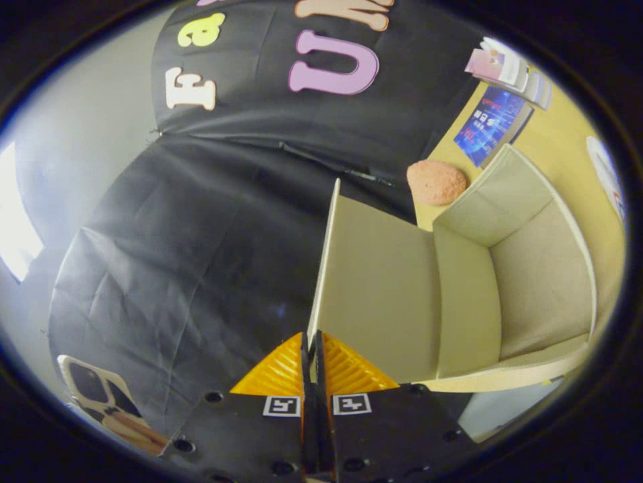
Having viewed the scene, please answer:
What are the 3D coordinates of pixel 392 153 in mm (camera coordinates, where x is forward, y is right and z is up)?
(838, 307, 429)

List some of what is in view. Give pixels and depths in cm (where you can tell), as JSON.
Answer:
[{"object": "rough pink-orange ball", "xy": [436, 181], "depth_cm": 50.4}, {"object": "blue-covered book", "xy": [489, 124]}, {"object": "yellow table", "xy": [570, 147]}, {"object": "shoe", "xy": [104, 402]}, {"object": "storage box", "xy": [536, 282]}]

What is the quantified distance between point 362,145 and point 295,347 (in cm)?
91.2

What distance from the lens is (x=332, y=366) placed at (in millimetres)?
96

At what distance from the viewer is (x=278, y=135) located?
830mm

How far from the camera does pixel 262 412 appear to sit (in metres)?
0.052

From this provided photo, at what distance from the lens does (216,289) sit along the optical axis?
0.572m

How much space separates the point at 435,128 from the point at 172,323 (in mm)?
1221

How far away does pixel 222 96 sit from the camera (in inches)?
26.16

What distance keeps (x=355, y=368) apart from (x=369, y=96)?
90.9 cm

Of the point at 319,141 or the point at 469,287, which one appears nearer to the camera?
the point at 469,287

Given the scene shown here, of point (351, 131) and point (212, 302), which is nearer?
point (212, 302)

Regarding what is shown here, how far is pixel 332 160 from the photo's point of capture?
2.994 feet

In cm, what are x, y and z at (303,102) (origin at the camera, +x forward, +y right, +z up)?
(70.0, -6.3, 62.5)

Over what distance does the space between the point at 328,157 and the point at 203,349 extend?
950 mm

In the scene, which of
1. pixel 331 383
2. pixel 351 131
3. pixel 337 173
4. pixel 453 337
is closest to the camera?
pixel 331 383

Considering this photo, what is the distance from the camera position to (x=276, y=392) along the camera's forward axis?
2.84 inches

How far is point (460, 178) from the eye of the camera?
0.457 m
